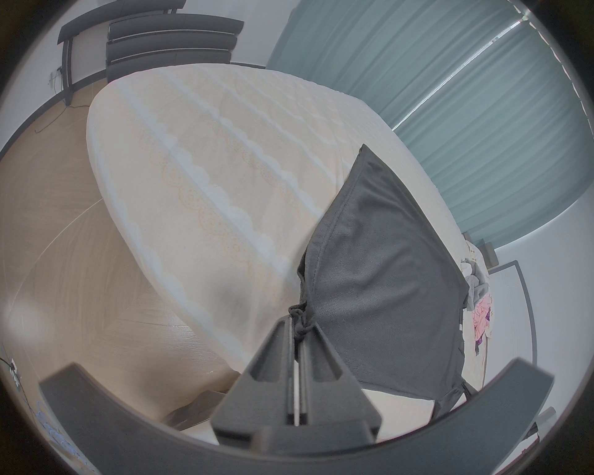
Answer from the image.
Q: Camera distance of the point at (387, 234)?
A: 9.1 inches
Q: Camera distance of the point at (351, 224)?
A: 7.6 inches
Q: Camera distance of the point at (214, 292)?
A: 4.2 inches
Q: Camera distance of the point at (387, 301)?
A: 6.6 inches
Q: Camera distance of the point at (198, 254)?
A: 4.3 inches
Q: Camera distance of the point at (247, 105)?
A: 8.1 inches
